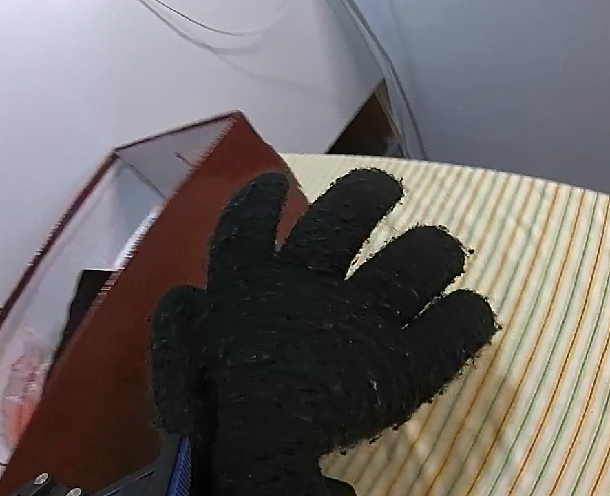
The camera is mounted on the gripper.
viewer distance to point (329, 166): 350mm.
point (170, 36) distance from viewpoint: 392mm.
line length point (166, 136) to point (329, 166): 137mm.
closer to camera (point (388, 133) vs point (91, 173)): Point (91, 173).
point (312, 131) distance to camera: 563mm.
